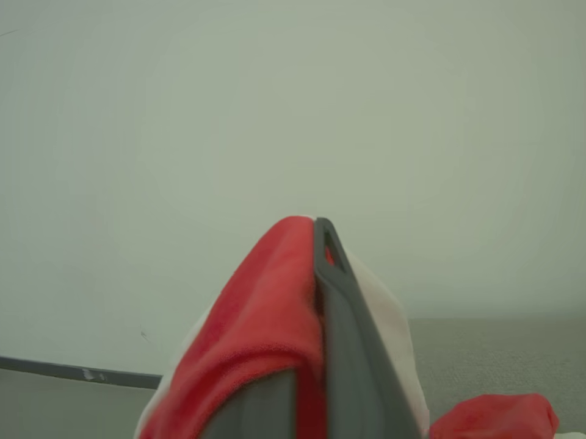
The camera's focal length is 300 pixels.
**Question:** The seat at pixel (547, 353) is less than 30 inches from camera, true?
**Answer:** Yes

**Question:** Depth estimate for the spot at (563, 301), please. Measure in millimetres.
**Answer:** Maybe 506 millimetres.

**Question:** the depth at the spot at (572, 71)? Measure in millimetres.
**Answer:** I'd say 380 millimetres.

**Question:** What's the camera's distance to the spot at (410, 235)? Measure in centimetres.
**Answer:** About 51 centimetres.

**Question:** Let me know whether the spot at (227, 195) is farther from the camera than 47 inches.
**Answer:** No

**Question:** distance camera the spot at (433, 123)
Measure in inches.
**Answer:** 17 inches, roughly.

